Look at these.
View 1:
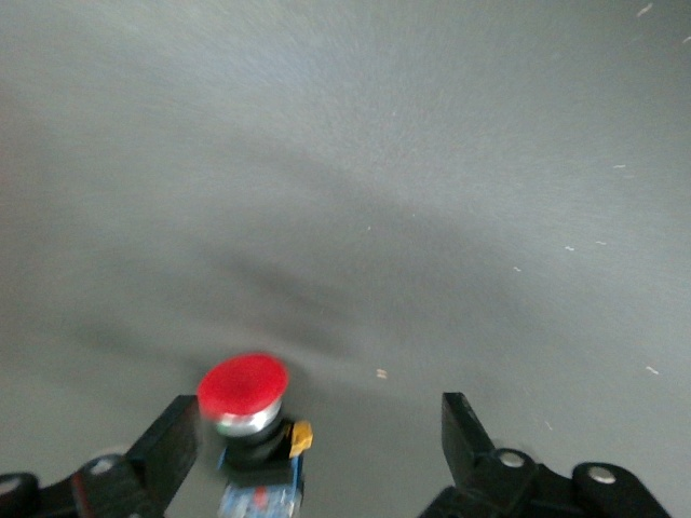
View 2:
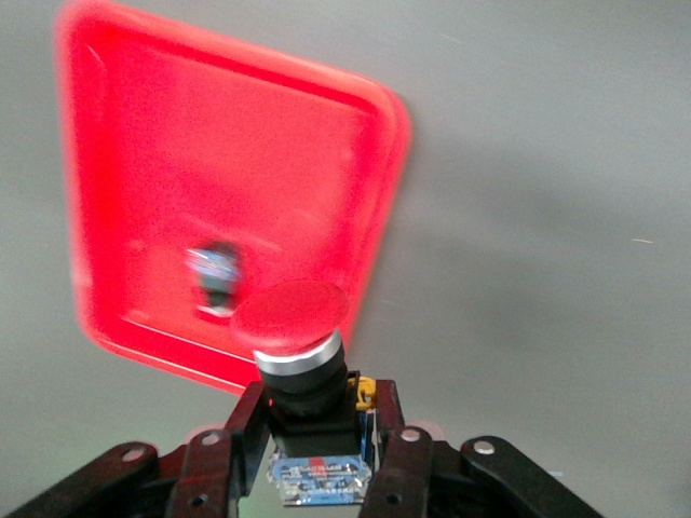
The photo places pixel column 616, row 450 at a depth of forty-two centimetres.
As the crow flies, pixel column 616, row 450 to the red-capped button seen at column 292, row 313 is forty-five centimetres.
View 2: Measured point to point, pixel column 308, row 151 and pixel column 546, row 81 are eighteen centimetres apart.
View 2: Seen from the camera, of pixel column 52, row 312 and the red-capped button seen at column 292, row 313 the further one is pixel column 52, row 312.
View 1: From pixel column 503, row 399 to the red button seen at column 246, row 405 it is thirteen centimetres.
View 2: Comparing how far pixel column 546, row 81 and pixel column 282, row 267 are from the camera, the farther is pixel column 282, row 267.
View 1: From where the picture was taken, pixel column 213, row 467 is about twenty-two centimetres away.
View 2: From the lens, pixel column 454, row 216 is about thirty-five centimetres away.
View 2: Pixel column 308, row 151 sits thirty-four centimetres from the camera.
